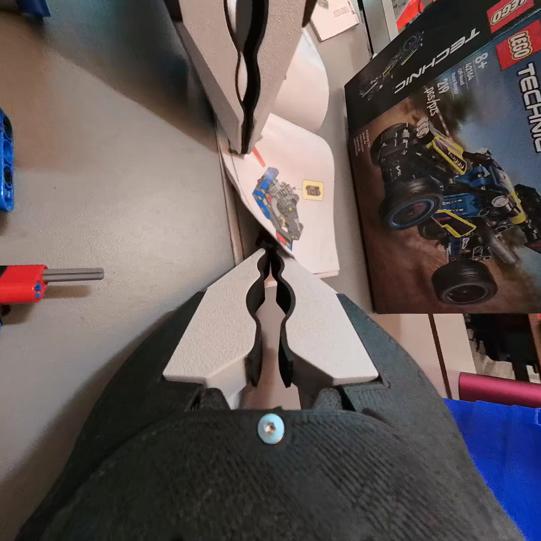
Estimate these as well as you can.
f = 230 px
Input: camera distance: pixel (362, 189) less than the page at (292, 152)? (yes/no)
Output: No
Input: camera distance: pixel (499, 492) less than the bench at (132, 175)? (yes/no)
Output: No
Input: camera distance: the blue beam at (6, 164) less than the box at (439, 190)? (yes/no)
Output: Yes
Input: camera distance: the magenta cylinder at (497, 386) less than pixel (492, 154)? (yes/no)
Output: No
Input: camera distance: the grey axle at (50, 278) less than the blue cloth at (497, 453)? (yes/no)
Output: Yes
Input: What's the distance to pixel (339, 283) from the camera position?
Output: About 0.204m from the camera.
